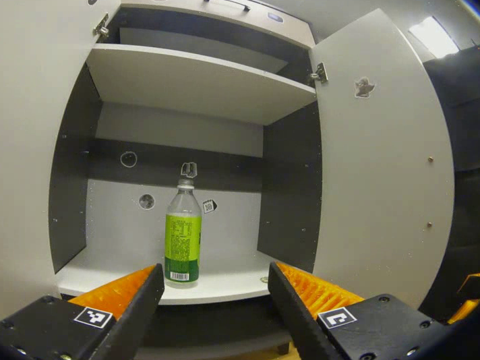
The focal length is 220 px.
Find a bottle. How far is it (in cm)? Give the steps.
Pixel: (183, 236)
Endpoints: (165, 232), (200, 234)
Apparent size = √((200 − 165)² + (234 − 232)²) = 35 px
Physical size ≈ 5.5 cm
Depth = focal length × physical size / apparent size = 220 × 5.5 / 35 = 34.6 cm
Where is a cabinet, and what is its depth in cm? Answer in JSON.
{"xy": [199, 80], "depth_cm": 39.4}
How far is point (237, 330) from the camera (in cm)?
40.6
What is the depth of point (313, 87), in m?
0.42
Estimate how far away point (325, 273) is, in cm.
33.2
